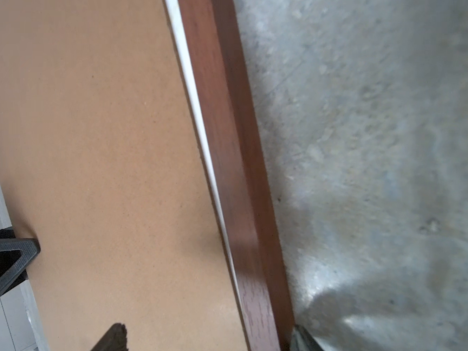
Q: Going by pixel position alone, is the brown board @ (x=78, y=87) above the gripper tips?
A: yes
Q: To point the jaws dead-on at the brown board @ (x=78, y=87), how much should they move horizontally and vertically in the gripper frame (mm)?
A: left 88 mm, then up 81 mm
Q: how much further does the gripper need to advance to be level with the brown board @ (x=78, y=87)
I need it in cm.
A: ~11.6 cm
